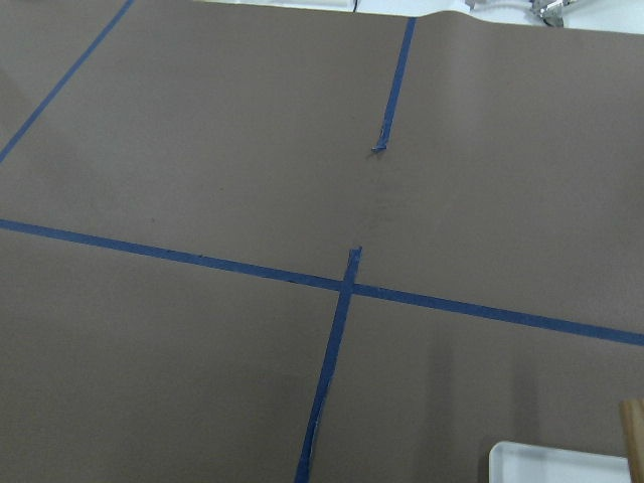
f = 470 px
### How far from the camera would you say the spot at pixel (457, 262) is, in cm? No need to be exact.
40 centimeters.

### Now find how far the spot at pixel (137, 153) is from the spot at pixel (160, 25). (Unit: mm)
234 millimeters.

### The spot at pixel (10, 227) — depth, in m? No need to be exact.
0.45 meters.

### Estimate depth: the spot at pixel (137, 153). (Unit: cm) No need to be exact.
49 centimeters.

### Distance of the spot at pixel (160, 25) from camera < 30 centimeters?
No.

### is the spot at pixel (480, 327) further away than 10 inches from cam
Yes.

